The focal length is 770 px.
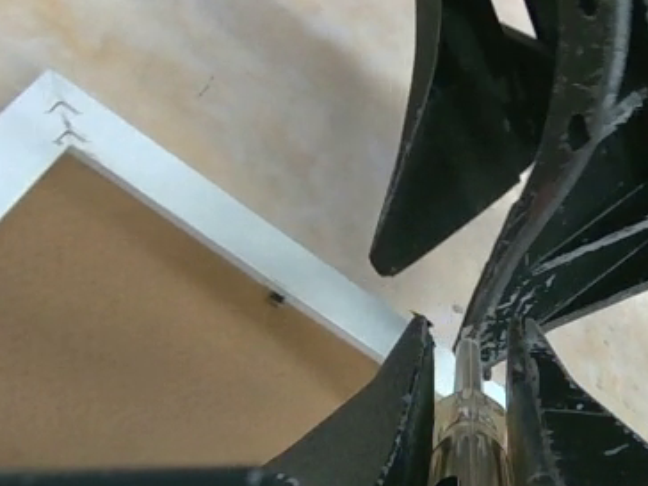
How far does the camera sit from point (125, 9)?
0.951ft

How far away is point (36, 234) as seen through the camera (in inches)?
8.53

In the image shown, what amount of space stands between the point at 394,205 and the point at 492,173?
3.9 cm

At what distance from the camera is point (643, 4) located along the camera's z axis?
0.531 ft

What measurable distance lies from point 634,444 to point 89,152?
181mm

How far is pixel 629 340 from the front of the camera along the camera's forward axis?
1.184ft

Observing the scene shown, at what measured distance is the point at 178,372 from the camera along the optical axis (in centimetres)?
22.0

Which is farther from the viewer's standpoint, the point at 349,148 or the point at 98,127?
the point at 349,148

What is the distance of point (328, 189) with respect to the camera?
0.302 m

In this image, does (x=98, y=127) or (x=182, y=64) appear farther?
(x=182, y=64)

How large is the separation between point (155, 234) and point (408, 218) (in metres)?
0.083

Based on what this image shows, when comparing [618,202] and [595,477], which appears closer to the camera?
[595,477]

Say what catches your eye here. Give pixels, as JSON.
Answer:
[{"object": "clear rod", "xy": [474, 435]}]

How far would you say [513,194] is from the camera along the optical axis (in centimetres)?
35.9

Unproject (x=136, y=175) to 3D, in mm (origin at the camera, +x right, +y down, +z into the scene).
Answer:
(-52, -19, 234)

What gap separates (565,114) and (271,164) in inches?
5.25

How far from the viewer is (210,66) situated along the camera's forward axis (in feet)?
0.982

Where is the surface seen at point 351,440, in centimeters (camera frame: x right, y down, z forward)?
(0.4, 2.3, 9.1)
